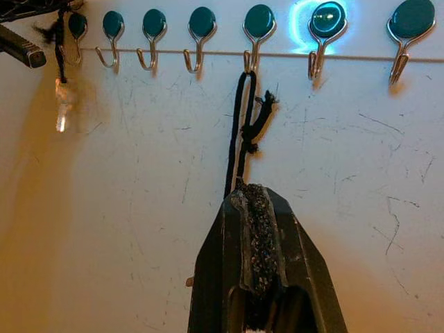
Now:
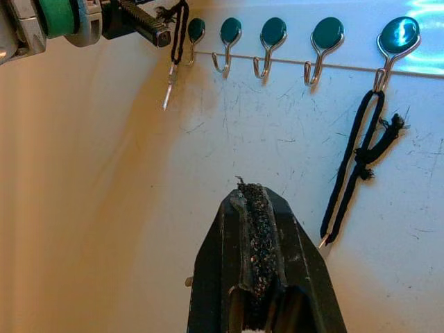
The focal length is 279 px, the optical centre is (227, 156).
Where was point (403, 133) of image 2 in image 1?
[276, 107]
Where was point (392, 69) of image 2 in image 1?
[259, 52]
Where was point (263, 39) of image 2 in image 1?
[145, 31]
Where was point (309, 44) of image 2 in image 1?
[187, 34]
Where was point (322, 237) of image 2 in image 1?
hidden
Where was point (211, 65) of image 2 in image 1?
[99, 62]
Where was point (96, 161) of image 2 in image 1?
out of view
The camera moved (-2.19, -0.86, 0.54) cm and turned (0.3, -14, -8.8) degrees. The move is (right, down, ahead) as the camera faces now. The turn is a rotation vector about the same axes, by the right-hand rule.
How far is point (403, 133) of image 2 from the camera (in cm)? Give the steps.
Match in image 1: (276, 107)
Lens distortion: small
Without the rotation = (276, 107) rotated by (-0.3, 14, 8.8) degrees = (358, 119)
Disparity in x = 358 − 403 = -45 px
Pixels from centre = 358 − 227 = 131 px
Depth = (focal length × move right − pixels from centre × move ahead) ÷ disparity = (279 × (-2.19) − 131 × 0.54) ÷ (-45) = (-611.01 − 70.74) ÷ (-45) = -681.75 ÷ (-45) = 15.2 cm
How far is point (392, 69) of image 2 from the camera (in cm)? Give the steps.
Match in image 1: (259, 52)
Lens distortion: small
Without the rotation = (259, 52) rotated by (-0.3, 14, 8.8) degrees = (348, 59)
Disparity in x = 348 − 392 = -44 px
Pixels from centre = 348 − 227 = 121 px
Depth = (focal length × move right − pixels from centre × move ahead) ÷ disparity = (279 × (-2.19) − 121 × 0.54) ÷ (-44) = (-611.01 − 65.34) ÷ (-44) = -676.35 ÷ (-44) = 15.4 cm
